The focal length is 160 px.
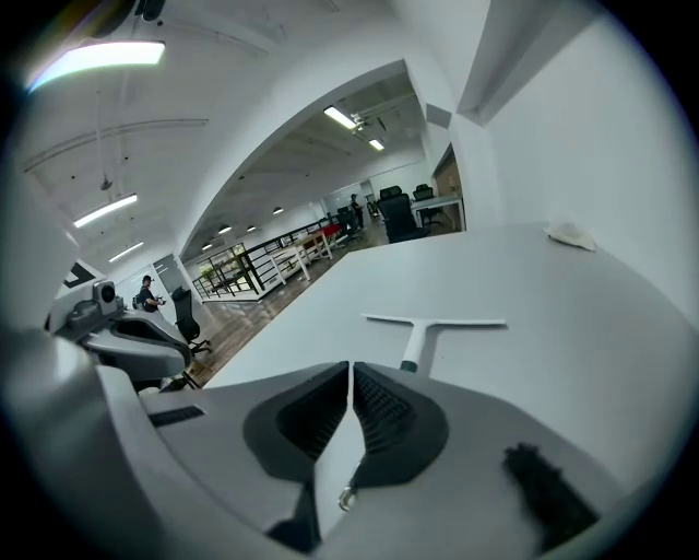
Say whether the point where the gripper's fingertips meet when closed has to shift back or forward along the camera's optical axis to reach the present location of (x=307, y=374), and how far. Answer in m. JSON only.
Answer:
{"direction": "back", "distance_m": 0.019}

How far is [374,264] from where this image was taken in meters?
0.634

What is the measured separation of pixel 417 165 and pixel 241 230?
595.7 centimetres

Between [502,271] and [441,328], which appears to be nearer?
[441,328]

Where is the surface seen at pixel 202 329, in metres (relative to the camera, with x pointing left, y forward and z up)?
(3.147, 2.675, -1.015)

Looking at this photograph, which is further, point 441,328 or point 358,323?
point 358,323

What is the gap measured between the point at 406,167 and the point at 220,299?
7.205m

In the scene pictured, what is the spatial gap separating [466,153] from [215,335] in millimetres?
3951

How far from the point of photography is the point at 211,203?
2396 mm

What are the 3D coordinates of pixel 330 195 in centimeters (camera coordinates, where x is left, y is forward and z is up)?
(69.7, 474.9, 266.7)

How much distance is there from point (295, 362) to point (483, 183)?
1.533 metres

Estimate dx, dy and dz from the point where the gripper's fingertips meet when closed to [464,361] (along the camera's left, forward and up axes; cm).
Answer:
(-15.6, 7.6, -5.4)

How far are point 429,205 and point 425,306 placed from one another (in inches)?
98.95

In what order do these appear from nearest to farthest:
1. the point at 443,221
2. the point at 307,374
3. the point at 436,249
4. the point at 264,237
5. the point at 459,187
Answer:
the point at 307,374 < the point at 436,249 < the point at 459,187 < the point at 443,221 < the point at 264,237

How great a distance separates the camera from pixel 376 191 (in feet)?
16.347

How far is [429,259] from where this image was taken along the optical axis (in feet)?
1.660

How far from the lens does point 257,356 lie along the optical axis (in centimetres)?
33.8

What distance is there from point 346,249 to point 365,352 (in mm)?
4264

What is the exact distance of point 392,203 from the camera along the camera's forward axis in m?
2.334

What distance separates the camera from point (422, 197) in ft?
12.567

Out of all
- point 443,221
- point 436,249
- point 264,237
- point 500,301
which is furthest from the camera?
point 264,237

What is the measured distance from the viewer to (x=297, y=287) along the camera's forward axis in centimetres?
304.5

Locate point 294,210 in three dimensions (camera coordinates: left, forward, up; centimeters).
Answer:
(176.6, 460.2, 213.5)

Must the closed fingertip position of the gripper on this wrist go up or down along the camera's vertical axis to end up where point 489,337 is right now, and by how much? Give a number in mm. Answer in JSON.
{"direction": "down", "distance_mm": 30}

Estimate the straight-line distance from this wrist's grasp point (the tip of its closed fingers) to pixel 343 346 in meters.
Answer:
0.197

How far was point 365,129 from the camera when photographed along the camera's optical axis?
125.69 inches
